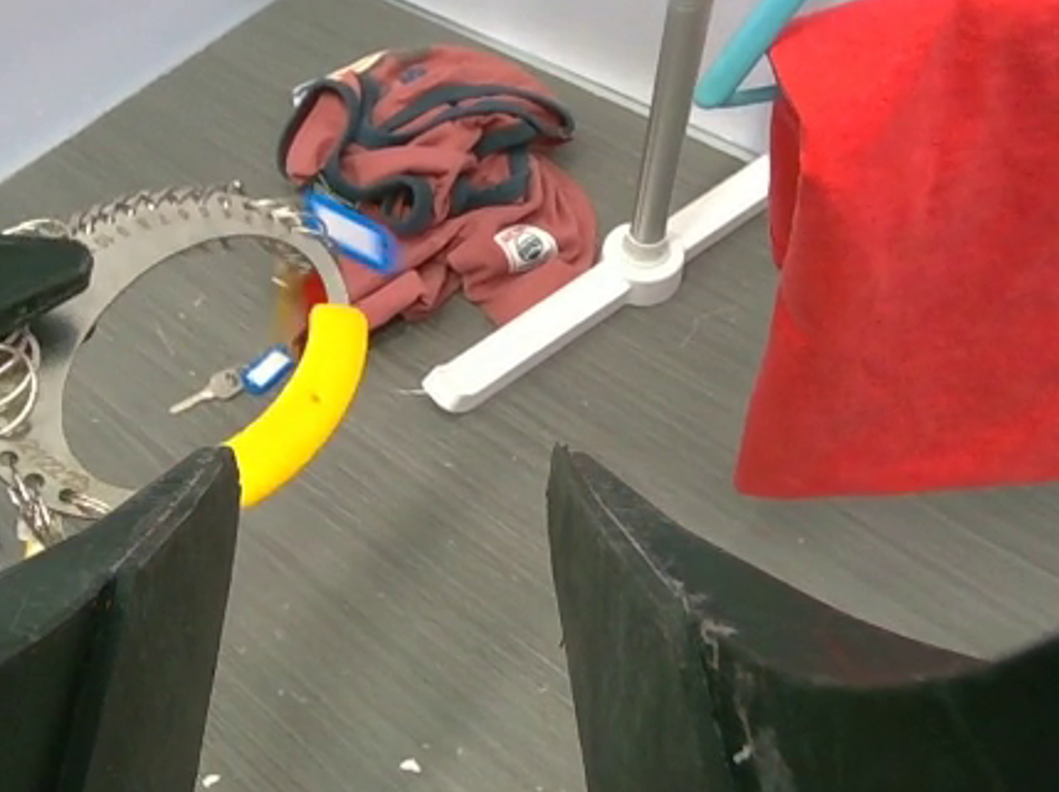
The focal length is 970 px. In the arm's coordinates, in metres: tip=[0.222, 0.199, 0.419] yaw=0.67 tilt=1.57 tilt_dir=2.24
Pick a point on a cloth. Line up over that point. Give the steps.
Cloth: at (991, 146)
Going straight down, the gripper lands: below the picture
Error right in the picture: about 0.172 m
Error up in the picture: about 0.149 m
Picture right, in the arm's axes = (cos(yaw), sin(yaw)) = (cos(0.67), sin(0.67)) = (0.784, 0.621)
Picture up, in the arm's axes = (-sin(yaw), cos(yaw)) = (-0.621, 0.784)
Move = error right * picture right + error up * picture up = 0.172 * (0.784, 0.621) + 0.149 * (-0.621, 0.784) = (0.042, 0.224) m
Target = tip + move = (0.222, 0.199) + (0.042, 0.224) = (0.264, 0.423) m
Distance to move = sqrt(0.042^2 + 0.224^2) = 0.228 m
Lined up already (within 0.02 m)? 0.228 >= 0.02, so no
